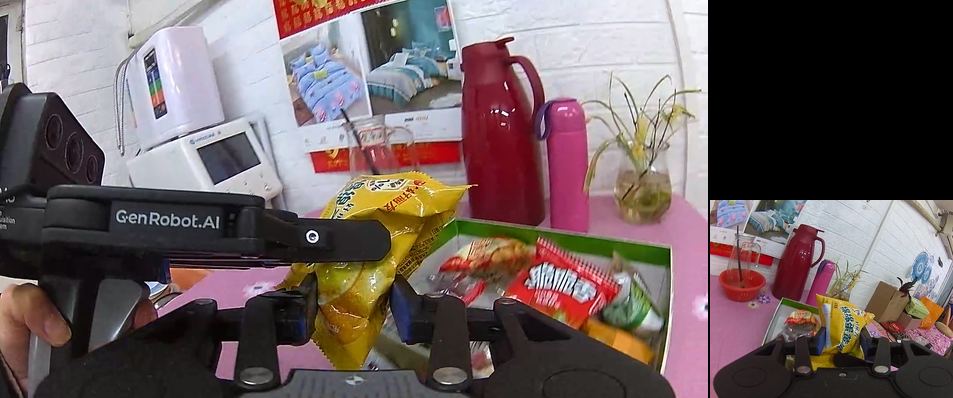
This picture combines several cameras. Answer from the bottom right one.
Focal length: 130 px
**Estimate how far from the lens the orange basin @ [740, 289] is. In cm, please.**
32.9 cm.

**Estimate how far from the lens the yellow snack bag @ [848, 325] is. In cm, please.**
14.7 cm.

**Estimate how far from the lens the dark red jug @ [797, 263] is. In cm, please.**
47.1 cm.

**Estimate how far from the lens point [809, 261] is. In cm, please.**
49.5 cm.

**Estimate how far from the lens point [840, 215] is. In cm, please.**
53.8 cm.

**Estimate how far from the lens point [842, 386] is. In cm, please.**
4.9 cm.

